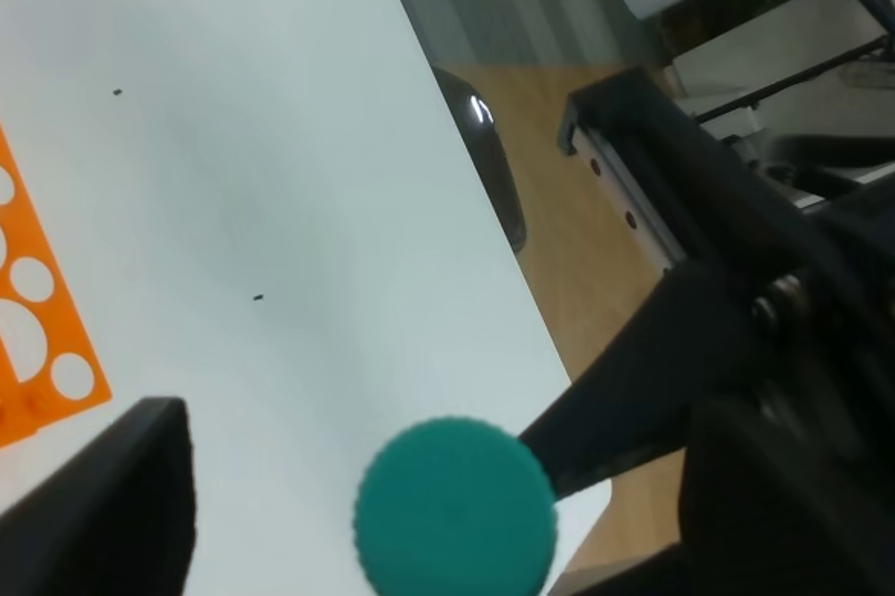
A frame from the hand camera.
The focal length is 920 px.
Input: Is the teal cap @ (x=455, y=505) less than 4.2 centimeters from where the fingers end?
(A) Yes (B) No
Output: A
